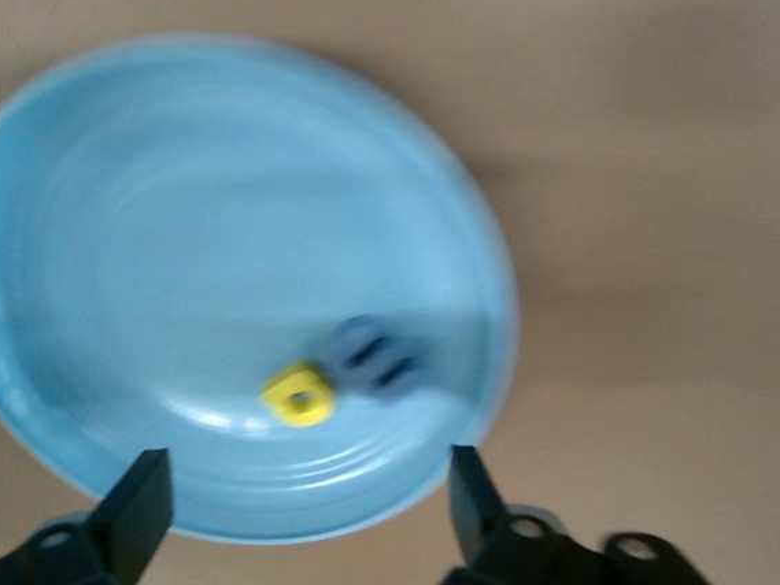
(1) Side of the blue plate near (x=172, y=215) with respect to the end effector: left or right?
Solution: Left
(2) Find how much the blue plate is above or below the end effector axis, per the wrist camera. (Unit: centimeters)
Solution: Up by 7.6 cm
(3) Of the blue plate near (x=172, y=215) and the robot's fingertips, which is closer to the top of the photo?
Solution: The blue plate near (x=172, y=215)
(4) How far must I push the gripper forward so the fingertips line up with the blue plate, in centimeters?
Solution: 3.1 cm
